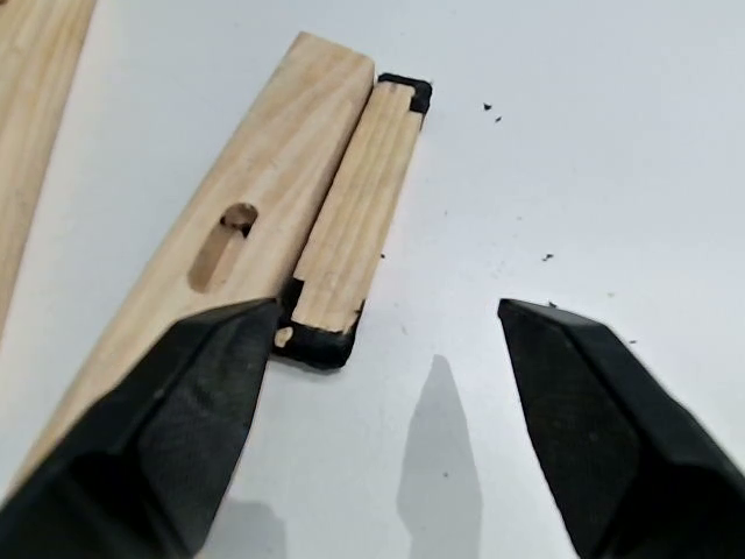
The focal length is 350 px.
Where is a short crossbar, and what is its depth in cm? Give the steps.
Location: (355, 220)
Opposite edges: (321, 209), (389, 230)
Size in pixels = √((389 − 321)² + (230 − 209)²) = 71 px
Physical size ≈ 2.5 cm
Depth = focal length × physical size / size in pixels = 350 × 2.5 / 71 = 12.3 cm
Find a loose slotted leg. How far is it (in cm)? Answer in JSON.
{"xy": [275, 163], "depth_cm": 12.3}
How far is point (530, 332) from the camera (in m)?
0.08
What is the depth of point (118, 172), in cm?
13.5
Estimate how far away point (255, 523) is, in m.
0.09
